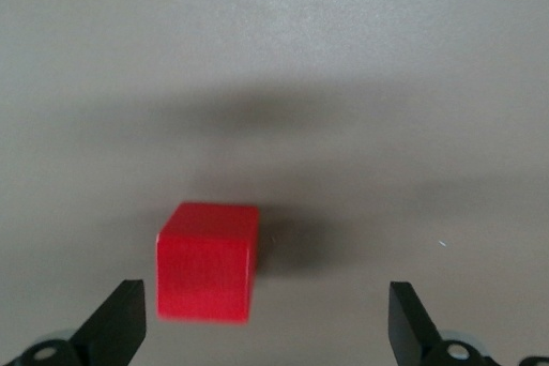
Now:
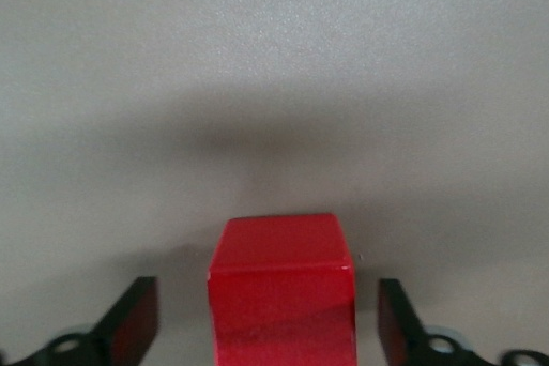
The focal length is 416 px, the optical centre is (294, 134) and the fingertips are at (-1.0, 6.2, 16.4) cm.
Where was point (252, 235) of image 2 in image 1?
[193, 216]
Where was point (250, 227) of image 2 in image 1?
[194, 209]
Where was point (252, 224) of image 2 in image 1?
[196, 207]
